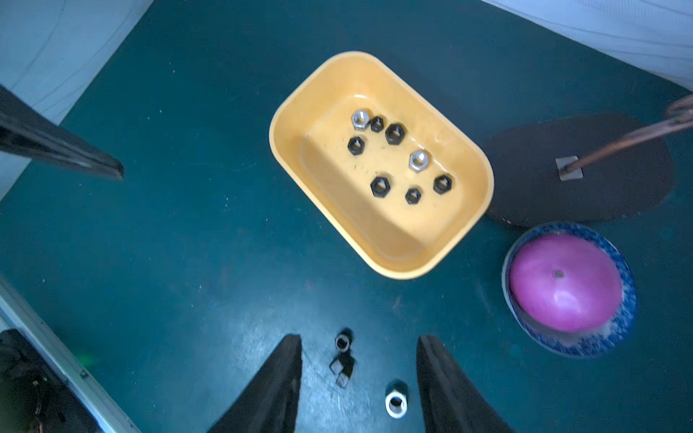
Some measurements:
Current distance from fingertips to the silver nut at column 359, row 118 in centimetres? Just the number. 30.4
you're the gripper. is the blue-patterned bowl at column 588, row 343 less than 10 centimetres from your fingertips? Reply YES or NO. NO.
